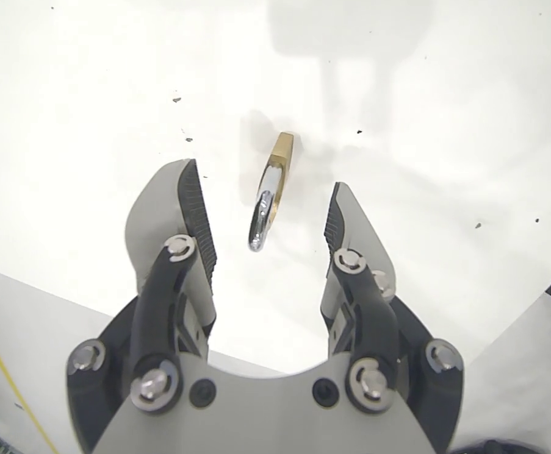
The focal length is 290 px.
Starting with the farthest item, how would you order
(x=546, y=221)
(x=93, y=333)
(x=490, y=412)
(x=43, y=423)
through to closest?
(x=43, y=423) → (x=93, y=333) → (x=490, y=412) → (x=546, y=221)

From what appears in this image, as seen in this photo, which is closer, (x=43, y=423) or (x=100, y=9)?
(x=100, y=9)

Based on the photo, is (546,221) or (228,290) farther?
(228,290)

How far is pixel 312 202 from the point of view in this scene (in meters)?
0.183

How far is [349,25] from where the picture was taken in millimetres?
123

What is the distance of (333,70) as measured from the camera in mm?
135

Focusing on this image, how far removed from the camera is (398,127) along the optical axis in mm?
147

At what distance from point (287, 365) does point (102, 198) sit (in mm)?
225

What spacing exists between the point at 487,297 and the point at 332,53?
7.71 inches

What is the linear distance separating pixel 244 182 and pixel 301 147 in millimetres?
43

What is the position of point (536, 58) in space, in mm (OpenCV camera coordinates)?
(119, -76, 118)

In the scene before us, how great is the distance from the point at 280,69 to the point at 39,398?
12.284ft

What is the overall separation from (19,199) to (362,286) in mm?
270

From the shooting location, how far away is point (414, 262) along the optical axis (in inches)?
7.84

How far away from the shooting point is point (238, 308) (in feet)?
0.837

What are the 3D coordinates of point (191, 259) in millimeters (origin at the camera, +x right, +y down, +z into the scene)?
(-24, 9, 84)

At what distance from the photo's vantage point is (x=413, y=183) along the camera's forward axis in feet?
0.541

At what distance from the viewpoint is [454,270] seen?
0.650 ft

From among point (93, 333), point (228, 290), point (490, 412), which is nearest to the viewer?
point (228, 290)

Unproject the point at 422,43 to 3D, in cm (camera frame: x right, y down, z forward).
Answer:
(6.8, -8.4, 12.3)

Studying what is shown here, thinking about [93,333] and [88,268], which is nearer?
[88,268]

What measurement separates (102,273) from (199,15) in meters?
0.224

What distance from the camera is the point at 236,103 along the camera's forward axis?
0.152 meters
